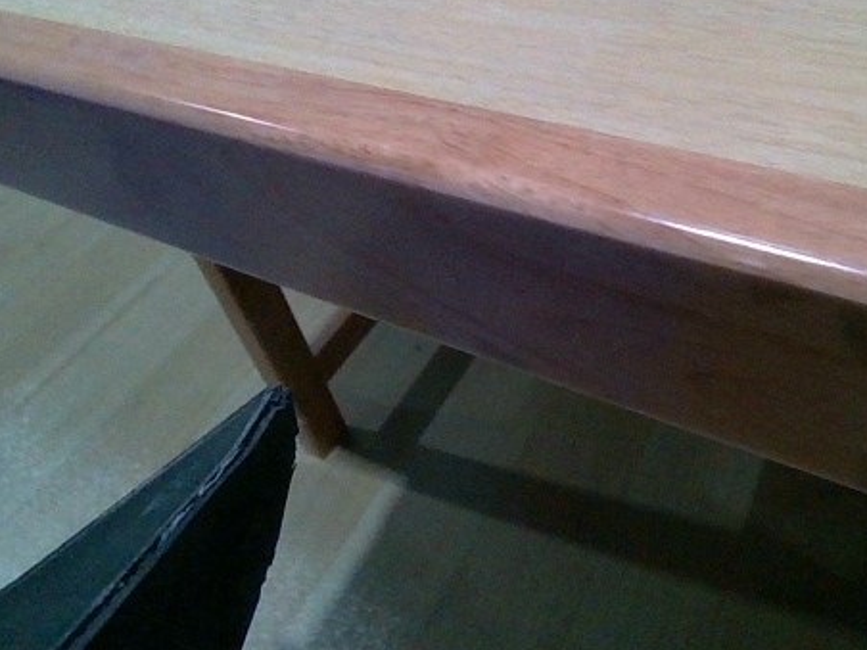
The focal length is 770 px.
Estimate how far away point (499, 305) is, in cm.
13.7
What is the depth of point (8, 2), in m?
0.232
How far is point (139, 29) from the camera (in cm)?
21.0
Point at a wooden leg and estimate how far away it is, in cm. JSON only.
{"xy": [257, 307], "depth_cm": 76.2}
